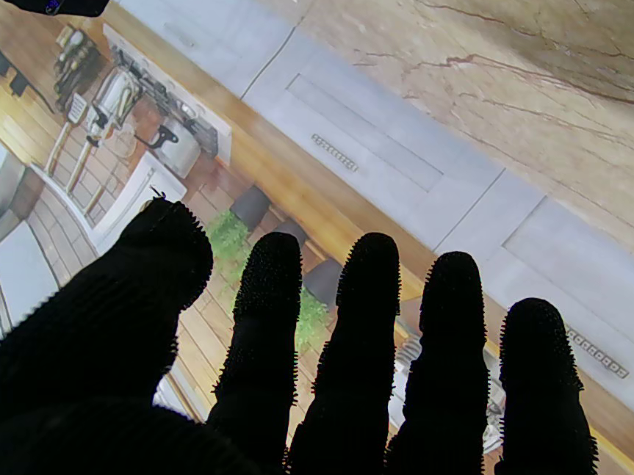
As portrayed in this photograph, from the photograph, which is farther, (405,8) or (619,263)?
(619,263)

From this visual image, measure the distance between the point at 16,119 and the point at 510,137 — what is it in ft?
2.800

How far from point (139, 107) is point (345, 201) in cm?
39.6

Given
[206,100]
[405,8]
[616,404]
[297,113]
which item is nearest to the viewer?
[405,8]

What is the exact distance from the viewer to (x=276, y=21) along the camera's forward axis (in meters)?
0.589

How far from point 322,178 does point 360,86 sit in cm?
12.5

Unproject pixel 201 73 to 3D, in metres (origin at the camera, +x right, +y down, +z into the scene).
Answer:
(-0.173, -0.246, 0.627)

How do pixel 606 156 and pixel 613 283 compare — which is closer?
pixel 606 156

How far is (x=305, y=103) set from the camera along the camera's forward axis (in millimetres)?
545

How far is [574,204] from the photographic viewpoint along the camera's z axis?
349 mm

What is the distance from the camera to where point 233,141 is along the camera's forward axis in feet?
1.933

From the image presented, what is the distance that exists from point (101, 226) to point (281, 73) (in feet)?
1.255

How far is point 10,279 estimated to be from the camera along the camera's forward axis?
0.725 metres

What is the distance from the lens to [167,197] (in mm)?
631

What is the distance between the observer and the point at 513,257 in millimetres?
402

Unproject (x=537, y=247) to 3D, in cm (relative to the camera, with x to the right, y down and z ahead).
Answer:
(22.2, 1.0, 39.6)

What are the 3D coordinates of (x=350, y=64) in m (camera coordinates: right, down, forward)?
(0.043, -0.213, 0.508)

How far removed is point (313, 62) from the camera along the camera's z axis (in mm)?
551

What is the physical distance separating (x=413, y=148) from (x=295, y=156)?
15.7 cm

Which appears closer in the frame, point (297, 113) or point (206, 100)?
point (297, 113)

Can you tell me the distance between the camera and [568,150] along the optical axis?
0.887 feet

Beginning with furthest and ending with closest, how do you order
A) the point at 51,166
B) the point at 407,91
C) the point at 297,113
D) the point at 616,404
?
the point at 51,166 > the point at 297,113 > the point at 407,91 > the point at 616,404

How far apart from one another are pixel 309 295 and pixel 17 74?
73.4 centimetres
